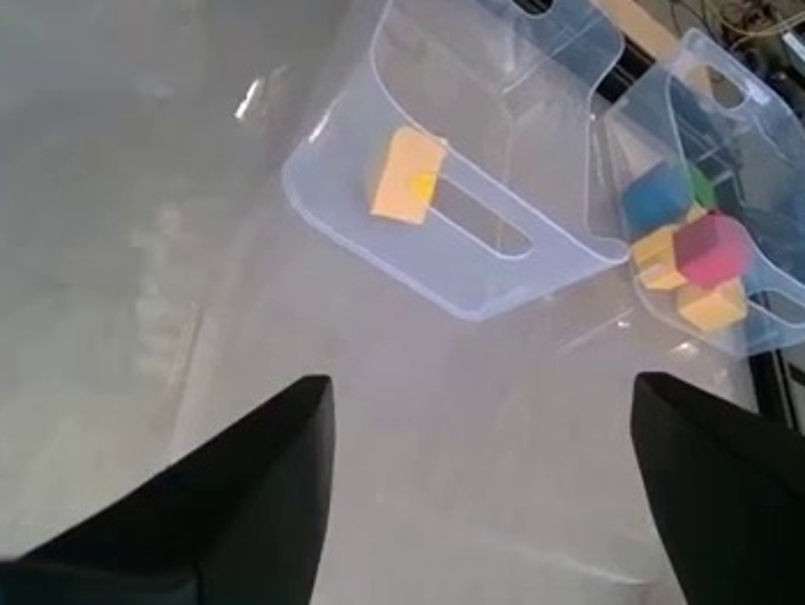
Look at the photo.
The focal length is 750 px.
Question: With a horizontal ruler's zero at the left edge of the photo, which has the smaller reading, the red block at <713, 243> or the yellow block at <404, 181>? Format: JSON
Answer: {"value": "the yellow block"}

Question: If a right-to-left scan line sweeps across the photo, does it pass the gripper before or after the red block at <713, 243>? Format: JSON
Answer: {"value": "after"}

